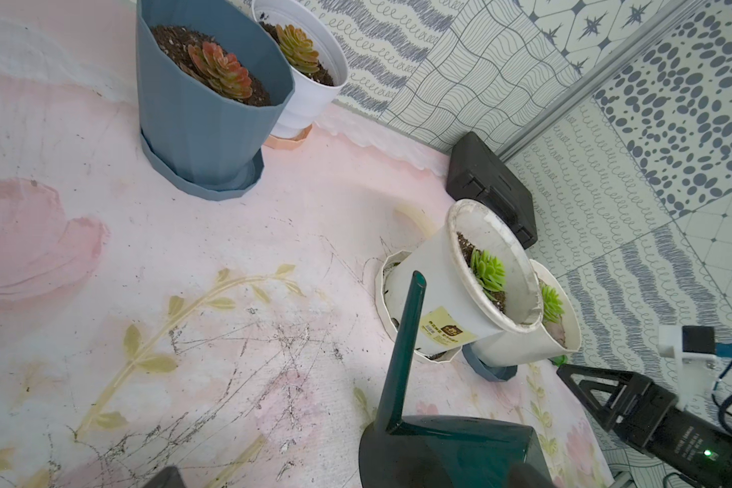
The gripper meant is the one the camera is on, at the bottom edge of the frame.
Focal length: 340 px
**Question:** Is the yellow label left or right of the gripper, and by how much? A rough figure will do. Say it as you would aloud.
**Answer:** right: eleven centimetres

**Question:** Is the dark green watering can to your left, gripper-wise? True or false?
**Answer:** false

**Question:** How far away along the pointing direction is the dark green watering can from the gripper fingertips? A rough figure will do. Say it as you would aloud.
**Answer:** fourteen centimetres

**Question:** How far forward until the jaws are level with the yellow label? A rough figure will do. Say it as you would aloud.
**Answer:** twenty-nine centimetres

